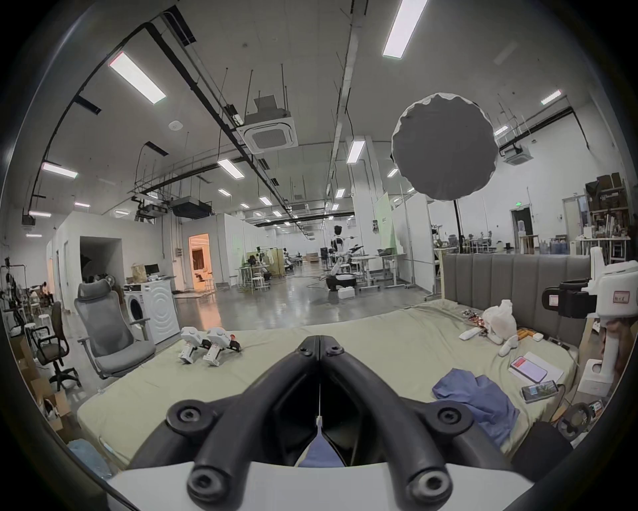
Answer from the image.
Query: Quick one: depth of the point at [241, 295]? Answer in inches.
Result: 208.0 in
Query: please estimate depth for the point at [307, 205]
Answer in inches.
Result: 341.2 in
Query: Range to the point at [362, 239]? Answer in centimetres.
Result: 639.1 cm
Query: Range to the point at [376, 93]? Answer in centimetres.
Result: 388.2 cm
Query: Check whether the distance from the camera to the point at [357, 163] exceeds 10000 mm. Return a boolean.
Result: False
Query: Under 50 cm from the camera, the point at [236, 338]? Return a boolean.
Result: False
